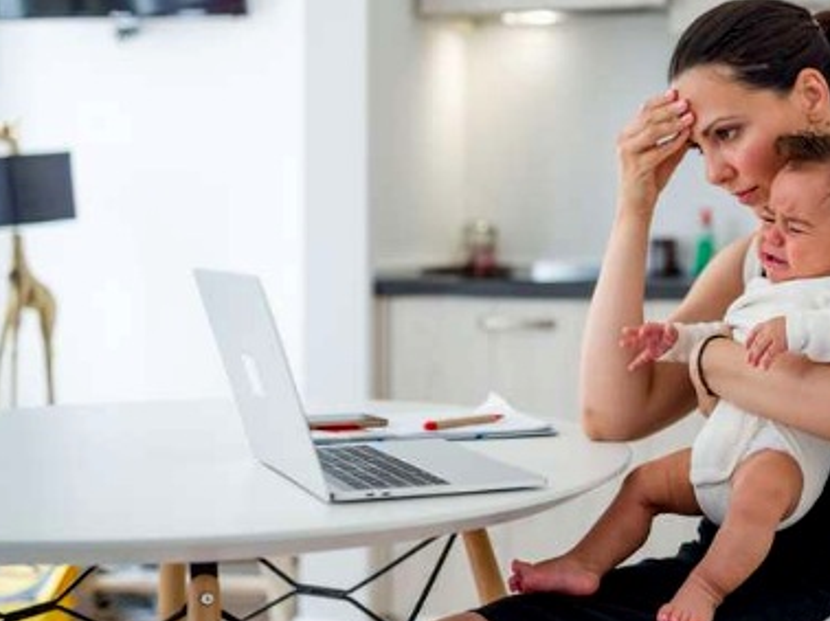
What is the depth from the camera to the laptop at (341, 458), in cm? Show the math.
Edge pixels: (197, 269), (512, 491)
Physical span parallel to the image plane ~ 40.1 cm
Apparent span = sqrt((512 - 197)**2 + (491 - 269)**2) = 385 px
Focal length ~ 1520 px
Distance = focal length * physical span / apparent span = 1520 * 40.1 / 385 = 158.3 cm
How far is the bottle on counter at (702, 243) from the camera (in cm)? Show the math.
Edge pixels: (707, 208), (697, 277)
Physical span parallel to the image plane ~ 17.6 cm
Apparent span = sqrt((707 - 697)**2 + (277 - 208)**2) = 70 px
Distance = focal length * physical span / apparent span = 1520 * 17.6 / 70 = 382.2 cm
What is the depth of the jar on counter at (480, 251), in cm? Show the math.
Edge pixels: (479, 219), (480, 277)
Physical span parallel to the image plane ~ 15.1 cm
Apparent span = sqrt((480 - 479)**2 + (277 - 219)**2) = 58 px
Distance = focal length * physical span / apparent span = 1520 * 15.1 / 58 = 395.7 cm
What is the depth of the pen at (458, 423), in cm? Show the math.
Edge pixels: (422, 427), (505, 416)
Physical span parallel to the image plane ~ 11.1 cm
Apparent span = sqrt((505 - 422)**2 + (427 - 416)**2) = 84 px
Distance = focal length * physical span / apparent span = 1520 * 11.1 / 84 = 200.9 cm
